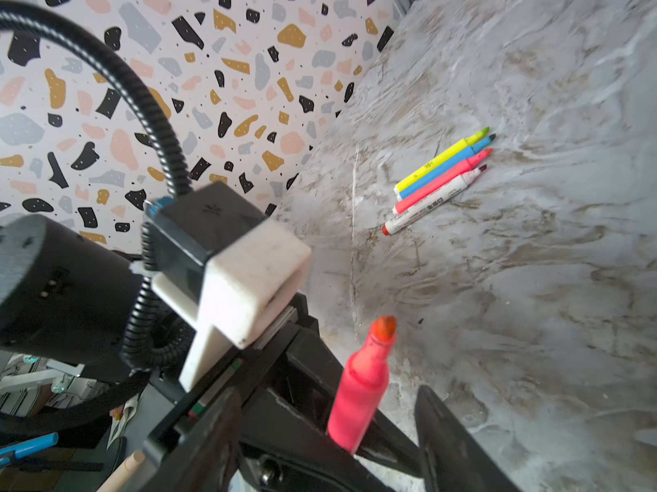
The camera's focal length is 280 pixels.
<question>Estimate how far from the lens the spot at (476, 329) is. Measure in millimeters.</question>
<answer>Maybe 239mm.</answer>
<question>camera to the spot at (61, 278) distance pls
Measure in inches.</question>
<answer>4.9in.</answer>
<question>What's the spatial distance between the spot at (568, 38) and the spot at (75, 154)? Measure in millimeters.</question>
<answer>Best guess: 781mm.</answer>
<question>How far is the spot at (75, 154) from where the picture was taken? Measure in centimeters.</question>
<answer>Maybe 52.7cm.</answer>
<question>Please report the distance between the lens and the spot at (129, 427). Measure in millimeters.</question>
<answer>The spot at (129, 427) sits about 690mm away.</answer>
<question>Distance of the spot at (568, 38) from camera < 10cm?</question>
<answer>Nope.</answer>
